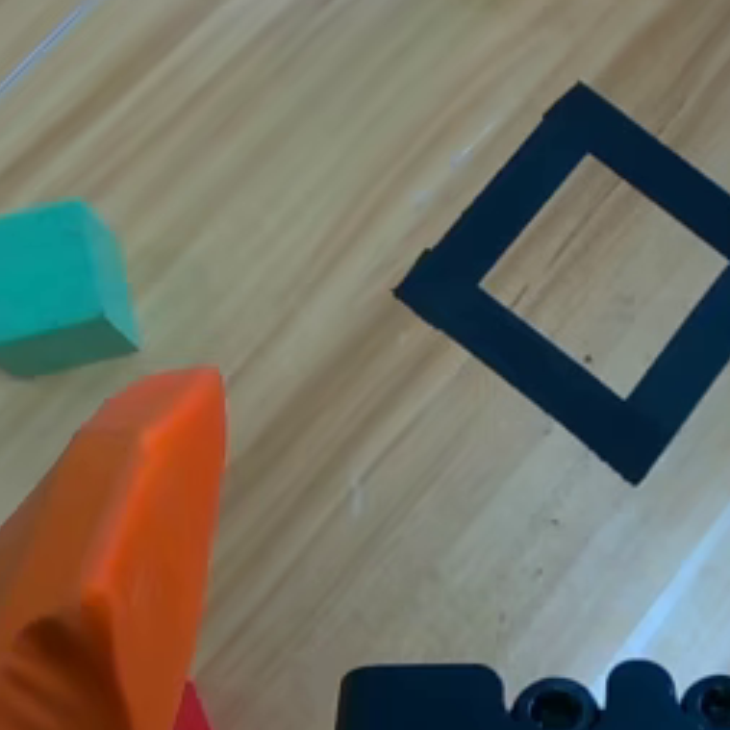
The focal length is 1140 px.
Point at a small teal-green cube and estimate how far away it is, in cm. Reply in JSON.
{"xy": [44, 287], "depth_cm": 33.7}
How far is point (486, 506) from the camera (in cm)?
36.5
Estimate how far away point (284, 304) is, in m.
0.380
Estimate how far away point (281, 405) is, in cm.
37.1
